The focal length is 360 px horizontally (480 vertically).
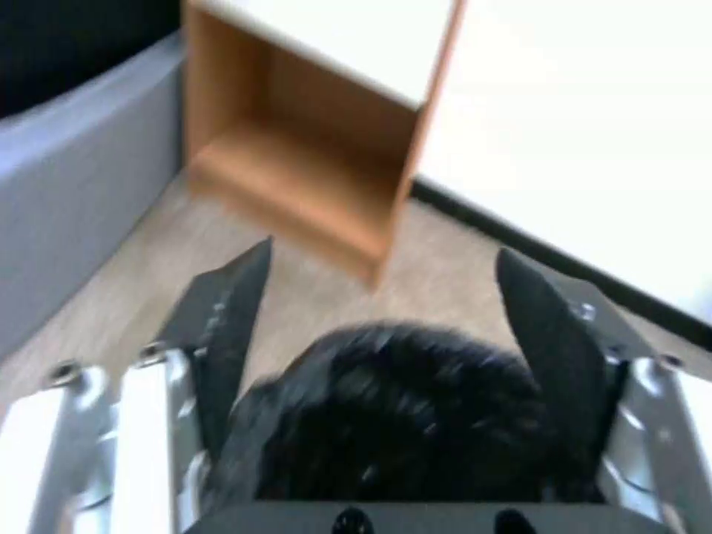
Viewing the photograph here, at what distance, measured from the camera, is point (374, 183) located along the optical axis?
0.779 meters

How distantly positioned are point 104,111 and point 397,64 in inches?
15.68

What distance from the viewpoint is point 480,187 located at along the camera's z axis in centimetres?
87.8

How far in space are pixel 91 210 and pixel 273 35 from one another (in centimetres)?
31.5

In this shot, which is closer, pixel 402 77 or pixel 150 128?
pixel 402 77

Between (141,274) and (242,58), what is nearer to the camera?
(141,274)

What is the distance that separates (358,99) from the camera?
0.809 meters

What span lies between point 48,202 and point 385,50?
1.453 ft

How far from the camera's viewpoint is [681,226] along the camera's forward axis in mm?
803

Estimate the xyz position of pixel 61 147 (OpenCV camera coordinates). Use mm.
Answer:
(-344, -106, 421)

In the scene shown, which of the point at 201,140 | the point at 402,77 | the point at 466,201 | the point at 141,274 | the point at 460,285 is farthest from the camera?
the point at 466,201

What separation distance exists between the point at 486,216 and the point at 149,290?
74.6 centimetres

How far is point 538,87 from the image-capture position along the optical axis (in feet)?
2.499

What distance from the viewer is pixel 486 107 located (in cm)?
80.2

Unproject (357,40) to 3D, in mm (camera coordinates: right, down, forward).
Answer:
(6, -236, 497)

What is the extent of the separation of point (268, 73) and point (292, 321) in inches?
19.04

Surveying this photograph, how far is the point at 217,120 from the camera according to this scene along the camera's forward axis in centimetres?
71.2

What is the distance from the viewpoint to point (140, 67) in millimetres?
555

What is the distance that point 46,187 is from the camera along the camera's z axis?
41.4cm

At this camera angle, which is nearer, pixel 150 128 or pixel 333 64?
pixel 333 64

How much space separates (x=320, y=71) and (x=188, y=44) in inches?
12.12

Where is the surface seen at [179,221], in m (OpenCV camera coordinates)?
(-0.318, -0.063, 0.655)

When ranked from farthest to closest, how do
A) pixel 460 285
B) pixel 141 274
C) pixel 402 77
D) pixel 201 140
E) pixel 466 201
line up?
1. pixel 466 201
2. pixel 460 285
3. pixel 201 140
4. pixel 141 274
5. pixel 402 77
